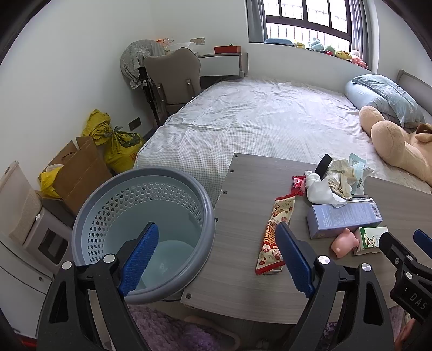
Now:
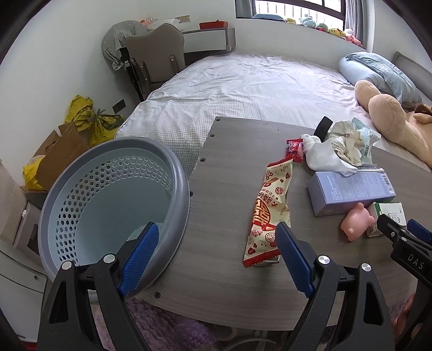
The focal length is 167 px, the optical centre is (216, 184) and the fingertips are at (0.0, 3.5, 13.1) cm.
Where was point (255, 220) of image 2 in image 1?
[265, 240]
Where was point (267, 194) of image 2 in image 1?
[274, 222]
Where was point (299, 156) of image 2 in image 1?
[301, 190]
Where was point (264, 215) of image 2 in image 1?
[272, 237]
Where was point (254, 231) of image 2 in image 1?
[264, 248]
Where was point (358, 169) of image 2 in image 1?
[349, 201]
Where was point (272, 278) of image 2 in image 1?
[277, 284]
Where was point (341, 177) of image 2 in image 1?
[333, 208]
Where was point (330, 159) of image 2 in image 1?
[325, 194]
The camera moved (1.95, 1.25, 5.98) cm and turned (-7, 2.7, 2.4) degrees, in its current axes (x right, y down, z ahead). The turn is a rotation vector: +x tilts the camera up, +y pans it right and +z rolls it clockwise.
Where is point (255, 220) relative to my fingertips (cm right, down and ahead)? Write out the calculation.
Same point in image 1: (265, 240)
Lens distortion: small
Without the rotation = (265, 240) rotated by (7, -2.7, -2.4) degrees = (257, 216)
Shift in y = 216 − 220 = -4 px, too small to triangulate
Depth ≈ 15.4 cm
Right of the camera = (x − centre x) × depth / focal length = (255 − 216) × 15.4 / 167 = 3.6 cm
Down from the camera = (y − centre y) × depth / focal length = (220 − 184) × 15.4 / 167 = 3.3 cm
From the fingertips = (right, down, depth) − fingertips = (3.6, 3.3, 15.4) − (0.0, 3.5, 13.1) = (3.6, -0.2, 2.3) cm
Between the fingers? no
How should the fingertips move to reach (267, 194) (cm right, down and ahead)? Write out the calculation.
Same point in image 1: (274, 222)
Lens distortion: small
Without the rotation = (274, 222) rotated by (7, -2.7, -2.4) degrees = (265, 198)
Shift in y = 198 − 194 = 4 px, too small to triangulate
Depth ≈ 16.9 cm
Right of the camera = (x − centre x) × depth / focal length = (267 − 216) × 16.9 / 167 = 5.2 cm
Down from the camera = (y − centre y) × depth / focal length = (194 − 184) × 16.9 / 167 = 1.0 cm
From the fingertips = (right, down, depth) − fingertips = (5.2, 1.0, 16.9) − (0.0, 3.5, 13.1) = (5.2, -2.5, 3.8) cm
Between the fingers? no
